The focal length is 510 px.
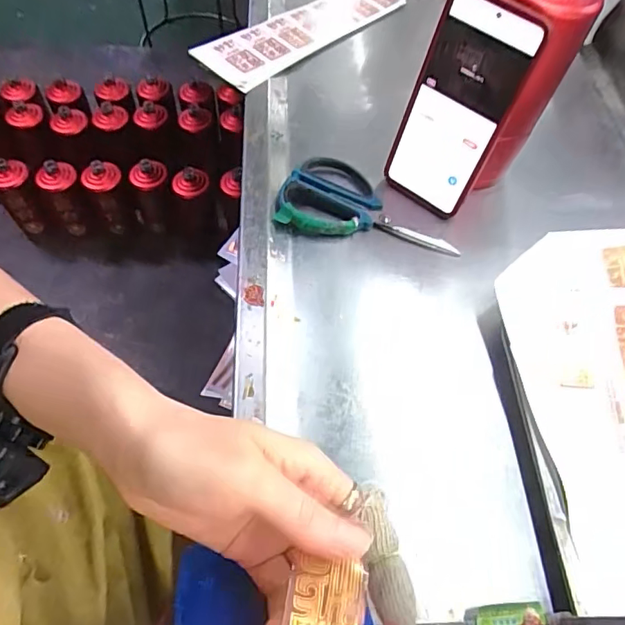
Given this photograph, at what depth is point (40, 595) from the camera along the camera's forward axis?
10.70 inches

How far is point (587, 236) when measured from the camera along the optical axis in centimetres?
42.2

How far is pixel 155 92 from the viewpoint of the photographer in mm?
1227

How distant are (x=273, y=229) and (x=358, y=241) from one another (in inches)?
3.01

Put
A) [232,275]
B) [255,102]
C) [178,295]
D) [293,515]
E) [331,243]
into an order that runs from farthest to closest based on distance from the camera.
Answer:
[178,295] → [232,275] → [255,102] → [331,243] → [293,515]

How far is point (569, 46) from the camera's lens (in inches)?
15.66

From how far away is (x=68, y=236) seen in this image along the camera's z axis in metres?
1.121

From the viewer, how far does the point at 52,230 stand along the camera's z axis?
111.4cm

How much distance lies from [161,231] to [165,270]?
93mm

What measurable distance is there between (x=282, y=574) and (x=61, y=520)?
0.203 m

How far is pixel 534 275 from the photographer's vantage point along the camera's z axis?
402mm

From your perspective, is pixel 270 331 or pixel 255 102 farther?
pixel 255 102

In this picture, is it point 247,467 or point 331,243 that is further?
point 331,243

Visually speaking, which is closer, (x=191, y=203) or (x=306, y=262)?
(x=306, y=262)

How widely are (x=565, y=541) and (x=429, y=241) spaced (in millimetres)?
260

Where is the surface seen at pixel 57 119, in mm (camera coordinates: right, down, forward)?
(-568, -428, 1142)

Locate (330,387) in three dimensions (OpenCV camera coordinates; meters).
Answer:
(0.013, 0.056, 0.373)

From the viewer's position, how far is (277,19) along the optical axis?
2.016 feet

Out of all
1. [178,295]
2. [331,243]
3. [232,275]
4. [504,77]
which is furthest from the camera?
[178,295]

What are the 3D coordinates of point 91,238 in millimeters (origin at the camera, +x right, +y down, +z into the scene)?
(-489, -163, 1126)

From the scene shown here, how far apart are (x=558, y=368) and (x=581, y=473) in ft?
0.256

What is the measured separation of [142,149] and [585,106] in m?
0.910

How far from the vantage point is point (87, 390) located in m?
0.240
